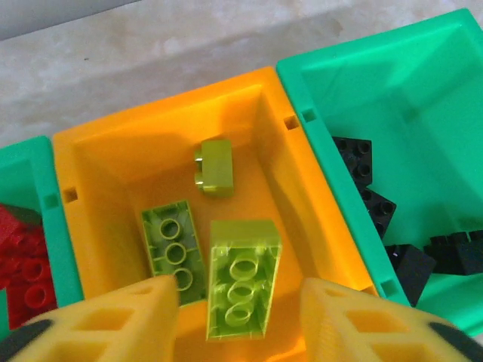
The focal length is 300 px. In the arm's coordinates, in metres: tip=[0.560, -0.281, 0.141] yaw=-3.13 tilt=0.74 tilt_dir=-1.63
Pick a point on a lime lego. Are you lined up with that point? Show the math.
Lime lego: at (241, 290)
Spot straight below the gripper: (233, 285)
Error right in the picture ≈ 0.004 m
Error up in the picture ≈ -0.002 m
Picture right, in the arm's axes = (cos(yaw), sin(yaw)) = (cos(-3.13), sin(-3.13)) = (-1.000, -0.012)
Picture up, in the arm's axes = (-sin(yaw), cos(yaw)) = (0.012, -1.000)
Move = error right * picture right + error up * picture up = 0.004 * (-1.000, -0.012) + (-0.002) * (0.012, -1.000) = (-0.004, 0.002) m
Target = tip + move = (0.560, -0.281) + (-0.004, 0.002) = (0.556, -0.279) m
Distance to move = sqrt((-0.004)^2 + 0.002^2) = 0.004 m
Lined up (within 0.02 m)? 0.004 < 0.02, so yes
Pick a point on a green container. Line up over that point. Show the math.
Green container: at (423, 98)
Spot straight below the gripper: (233, 285)
Error right in the picture ≈ 0.136 m
Error up in the picture ≈ 0.123 m
Picture right, in the arm's axes = (cos(yaw), sin(yaw)) = (cos(-3.13), sin(-3.13)) = (-1.000, -0.012)
Picture up, in the arm's axes = (-sin(yaw), cos(yaw)) = (0.012, -1.000)
Move = error right * picture right + error up * picture up = 0.136 * (-1.000, -0.012) + 0.123 * (0.012, -1.000) = (-0.135, -0.125) m
Target = tip + move = (0.560, -0.281) + (-0.135, -0.125) = (0.425, -0.406) m
Distance to move = sqrt((-0.135)^2 + (-0.125)^2) = 0.184 m
Lined up before moving (within 0.02 m)? 0.184 >= 0.02, so no
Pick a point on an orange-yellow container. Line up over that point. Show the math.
Orange-yellow container: at (98, 151)
Spot straight below the gripper: (233, 285)
Error right in the picture ≈ -0.072 m
Error up in the picture ≈ 0.066 m
Picture right, in the arm's axes = (cos(yaw), sin(yaw)) = (cos(-3.13), sin(-3.13)) = (-1.000, -0.012)
Picture up, in the arm's axes = (-sin(yaw), cos(yaw)) = (0.012, -1.000)
Move = error right * picture right + error up * picture up = -0.072 * (-1.000, -0.012) + 0.066 * (0.012, -1.000) = (0.073, -0.065) m
Target = tip + move = (0.560, -0.281) + (0.073, -0.065) = (0.633, -0.346) m
Distance to move = sqrt(0.073^2 + (-0.065)^2) = 0.098 m
Lined up before moving (within 0.02 m)? 0.098 >= 0.02, so no
